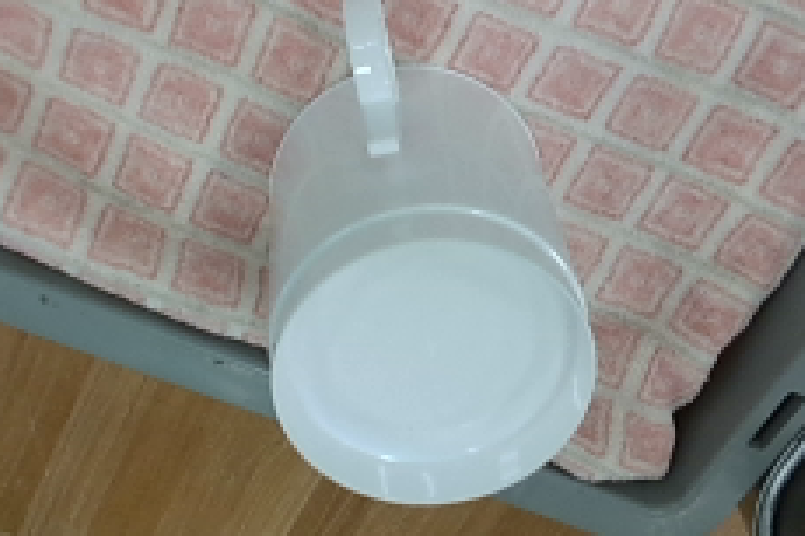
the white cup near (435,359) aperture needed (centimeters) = 6
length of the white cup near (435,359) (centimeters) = 10
